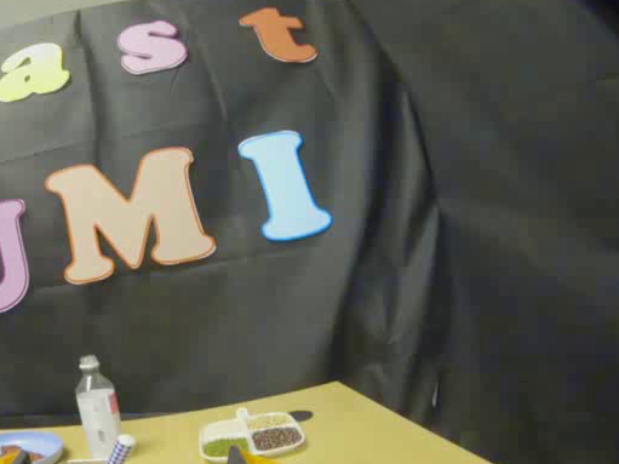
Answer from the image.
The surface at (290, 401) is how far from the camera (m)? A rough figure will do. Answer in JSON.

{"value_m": 0.74}

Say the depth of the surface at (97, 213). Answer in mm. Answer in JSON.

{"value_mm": 855}

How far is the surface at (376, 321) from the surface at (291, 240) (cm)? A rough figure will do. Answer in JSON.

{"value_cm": 30}

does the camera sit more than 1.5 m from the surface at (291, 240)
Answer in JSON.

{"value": false}

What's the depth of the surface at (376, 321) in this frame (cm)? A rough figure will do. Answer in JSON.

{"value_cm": 94}

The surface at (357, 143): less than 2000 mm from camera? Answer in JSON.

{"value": true}

